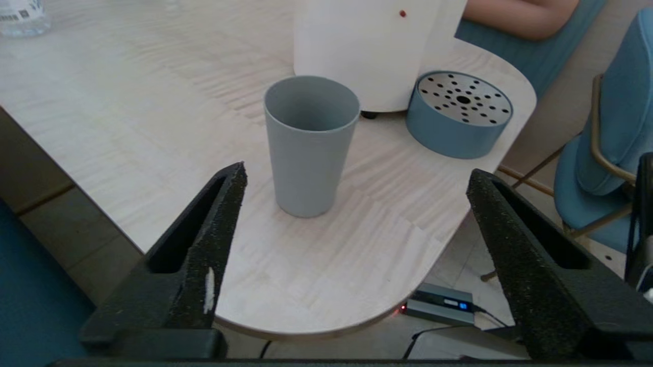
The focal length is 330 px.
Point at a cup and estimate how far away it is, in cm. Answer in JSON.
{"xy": [309, 145], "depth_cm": 25.7}
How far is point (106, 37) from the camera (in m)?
0.549
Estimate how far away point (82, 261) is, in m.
1.031
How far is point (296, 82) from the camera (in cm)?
29.1
